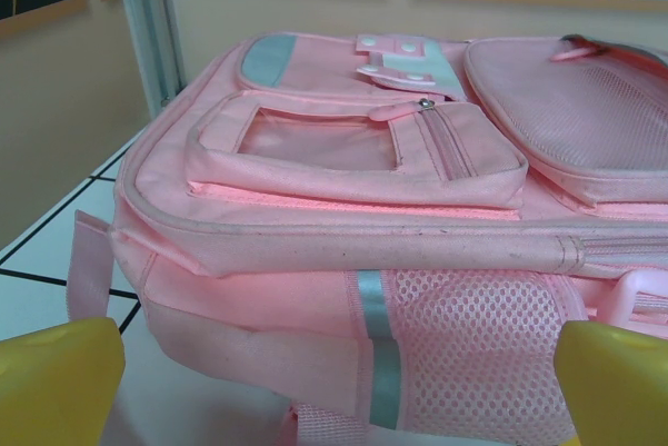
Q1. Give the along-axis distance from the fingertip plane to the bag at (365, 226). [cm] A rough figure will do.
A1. 7cm.

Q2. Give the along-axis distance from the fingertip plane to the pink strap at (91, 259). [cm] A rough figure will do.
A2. 14cm.

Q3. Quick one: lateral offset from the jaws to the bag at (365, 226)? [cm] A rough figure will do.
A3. 1cm to the right.

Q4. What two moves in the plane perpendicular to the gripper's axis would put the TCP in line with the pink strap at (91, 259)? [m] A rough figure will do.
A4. 0.14m to the left and 0.08m down.

